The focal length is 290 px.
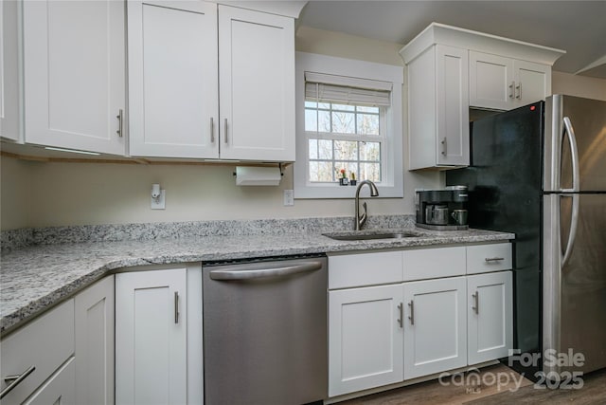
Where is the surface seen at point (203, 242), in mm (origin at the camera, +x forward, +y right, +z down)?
(1608, -550, 219)

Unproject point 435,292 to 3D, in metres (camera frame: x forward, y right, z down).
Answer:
(1.70, 0.77, 0.52)

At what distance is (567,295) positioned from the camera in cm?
167

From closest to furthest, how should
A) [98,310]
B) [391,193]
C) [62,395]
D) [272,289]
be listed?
[62,395] → [98,310] → [272,289] → [391,193]

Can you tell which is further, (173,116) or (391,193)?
(391,193)

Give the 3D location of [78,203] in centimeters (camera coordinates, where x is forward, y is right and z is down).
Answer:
(166, -128, 1)

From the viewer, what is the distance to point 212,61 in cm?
156

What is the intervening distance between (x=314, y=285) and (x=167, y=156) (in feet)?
3.30

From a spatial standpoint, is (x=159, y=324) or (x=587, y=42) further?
(x=587, y=42)

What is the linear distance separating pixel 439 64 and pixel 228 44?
1.43 metres

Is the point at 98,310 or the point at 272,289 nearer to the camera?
the point at 98,310

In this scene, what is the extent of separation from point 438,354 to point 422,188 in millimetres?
1228

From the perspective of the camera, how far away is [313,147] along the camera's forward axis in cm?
221

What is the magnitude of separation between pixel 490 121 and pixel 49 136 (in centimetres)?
246

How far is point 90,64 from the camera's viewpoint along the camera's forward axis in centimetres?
129

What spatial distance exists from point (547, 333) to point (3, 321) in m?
2.36

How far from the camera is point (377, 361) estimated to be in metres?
1.59

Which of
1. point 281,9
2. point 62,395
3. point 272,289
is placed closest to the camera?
point 62,395

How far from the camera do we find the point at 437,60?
2.03m

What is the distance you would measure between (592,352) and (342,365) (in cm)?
154

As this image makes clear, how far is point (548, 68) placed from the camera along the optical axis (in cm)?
230

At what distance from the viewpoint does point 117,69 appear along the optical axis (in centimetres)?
140

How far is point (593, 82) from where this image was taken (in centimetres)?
300
